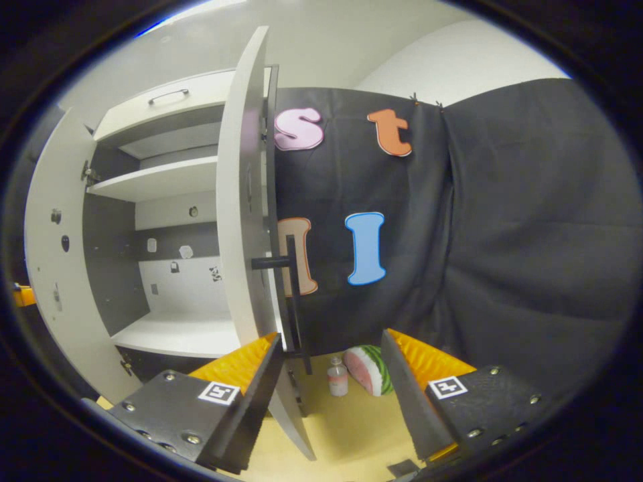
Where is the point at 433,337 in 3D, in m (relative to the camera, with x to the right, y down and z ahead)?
(0.494, 0.487, 0.774)

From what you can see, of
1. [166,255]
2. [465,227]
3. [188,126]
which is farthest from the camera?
[465,227]

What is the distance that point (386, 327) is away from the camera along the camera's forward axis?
75.7 cm

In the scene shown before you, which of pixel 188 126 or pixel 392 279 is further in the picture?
pixel 392 279

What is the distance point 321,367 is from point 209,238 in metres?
0.62

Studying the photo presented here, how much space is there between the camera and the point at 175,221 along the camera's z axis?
1.810 ft

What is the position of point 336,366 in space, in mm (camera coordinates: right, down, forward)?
(38, 386, 491)

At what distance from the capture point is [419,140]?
0.76 metres

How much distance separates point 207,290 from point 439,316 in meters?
0.91

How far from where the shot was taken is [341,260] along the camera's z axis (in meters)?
0.71

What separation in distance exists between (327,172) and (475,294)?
2.450 ft

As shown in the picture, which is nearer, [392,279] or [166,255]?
[166,255]

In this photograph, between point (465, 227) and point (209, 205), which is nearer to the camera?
point (209, 205)

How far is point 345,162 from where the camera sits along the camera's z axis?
0.71 meters

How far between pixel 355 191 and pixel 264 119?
1.483 ft

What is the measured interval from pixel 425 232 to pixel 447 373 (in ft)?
2.48

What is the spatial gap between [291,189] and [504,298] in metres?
0.86

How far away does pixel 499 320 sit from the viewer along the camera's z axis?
0.53m

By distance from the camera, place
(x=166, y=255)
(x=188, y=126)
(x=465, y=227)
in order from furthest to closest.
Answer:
1. (x=465, y=227)
2. (x=166, y=255)
3. (x=188, y=126)

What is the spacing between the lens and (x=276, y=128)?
0.65 meters

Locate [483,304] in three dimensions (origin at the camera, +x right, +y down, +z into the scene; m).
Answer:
(0.602, 0.264, 0.600)

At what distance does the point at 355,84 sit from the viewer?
1.57 m

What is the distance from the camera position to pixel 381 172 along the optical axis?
734 millimetres
